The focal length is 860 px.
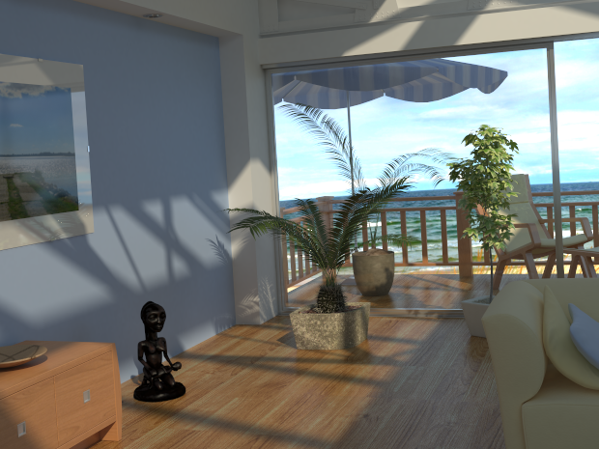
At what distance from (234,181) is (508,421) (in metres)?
3.65

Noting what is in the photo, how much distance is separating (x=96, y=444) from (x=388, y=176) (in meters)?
3.33

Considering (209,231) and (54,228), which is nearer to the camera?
(54,228)

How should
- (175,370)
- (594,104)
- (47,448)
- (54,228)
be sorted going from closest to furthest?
(47,448), (54,228), (175,370), (594,104)

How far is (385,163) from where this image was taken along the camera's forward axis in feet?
21.5

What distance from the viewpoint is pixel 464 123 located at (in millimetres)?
6318

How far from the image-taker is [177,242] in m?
5.74

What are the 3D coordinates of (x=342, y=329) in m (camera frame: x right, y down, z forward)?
(0.28, 0.68, 5.59)

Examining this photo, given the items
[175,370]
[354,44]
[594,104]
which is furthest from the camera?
[594,104]

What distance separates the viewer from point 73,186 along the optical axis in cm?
461

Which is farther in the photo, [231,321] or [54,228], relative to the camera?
[231,321]

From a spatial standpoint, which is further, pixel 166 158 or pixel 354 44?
pixel 354 44

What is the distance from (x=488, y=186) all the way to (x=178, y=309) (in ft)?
7.18

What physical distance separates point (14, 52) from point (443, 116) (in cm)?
331

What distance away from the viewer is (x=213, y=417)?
14.1 feet

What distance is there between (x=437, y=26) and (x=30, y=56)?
3.09 metres

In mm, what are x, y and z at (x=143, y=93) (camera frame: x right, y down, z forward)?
(-984, -828, 5352)

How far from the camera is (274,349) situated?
572 cm

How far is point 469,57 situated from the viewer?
246 inches

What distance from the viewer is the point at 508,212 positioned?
6278mm

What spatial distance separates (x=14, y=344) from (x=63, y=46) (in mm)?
1593

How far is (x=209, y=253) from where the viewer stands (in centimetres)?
620

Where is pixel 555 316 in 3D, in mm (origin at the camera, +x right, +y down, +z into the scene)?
(998, 357, 3387)
